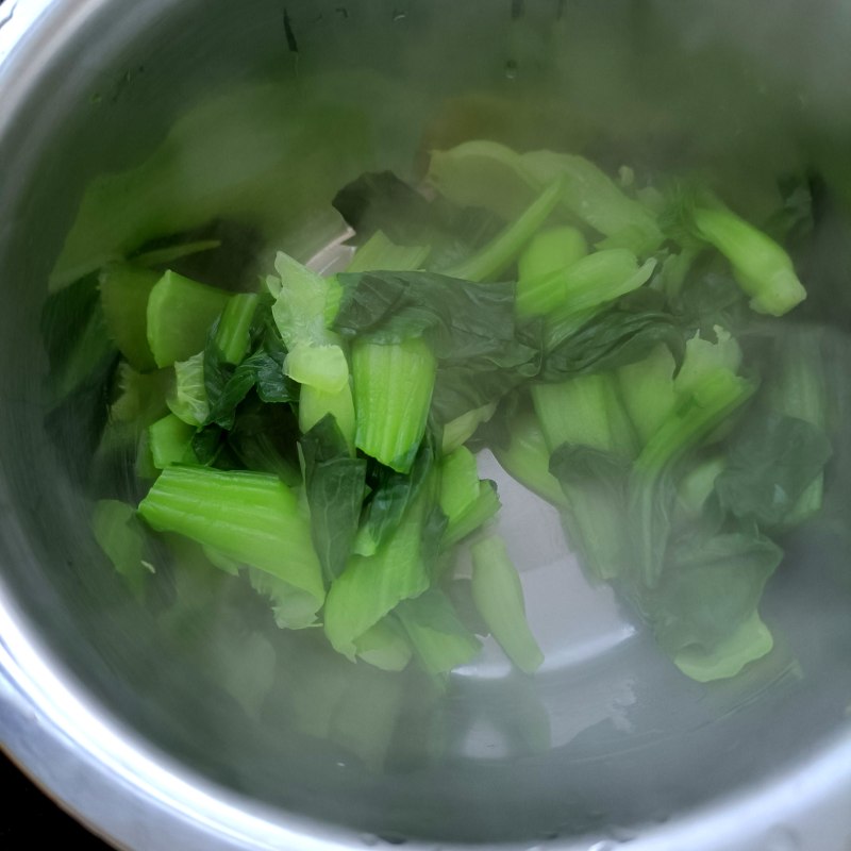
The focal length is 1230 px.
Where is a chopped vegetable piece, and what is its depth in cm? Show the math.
Position in the image: (237, 519)
Edge pixels: (156, 481), (318, 560)
Size in the image = √((318 - 156)² + (560 - 481)²) = 180 px
Actual size ≈ 4.0 cm
Distance from the camera = focal length · actual size / size in the image = 1230 · 4.0 / 180 = 27.3 cm
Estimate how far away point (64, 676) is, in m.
0.23
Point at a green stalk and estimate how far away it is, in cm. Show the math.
Position in the image: (670, 452)
Edge pixels: (640, 578), (721, 367)
Size in the image = √((721 - 640)² + (578 - 367)²) = 226 px
Actual size ≈ 5.3 cm
Distance from the camera = focal length · actual size / size in the image = 1230 · 5.3 / 226 = 28.8 cm
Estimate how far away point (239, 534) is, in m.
0.27
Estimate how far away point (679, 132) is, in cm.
30.7
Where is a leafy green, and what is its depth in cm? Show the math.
Position in the image: (446, 328)
Edge pixels: (339, 277), (533, 374)
Size in the image = √((533 - 339)² + (374 - 277)²) = 217 px
Actual size ≈ 5.1 cm
Distance from the camera = focal length · actual size / size in the image = 1230 · 5.1 / 217 = 28.9 cm
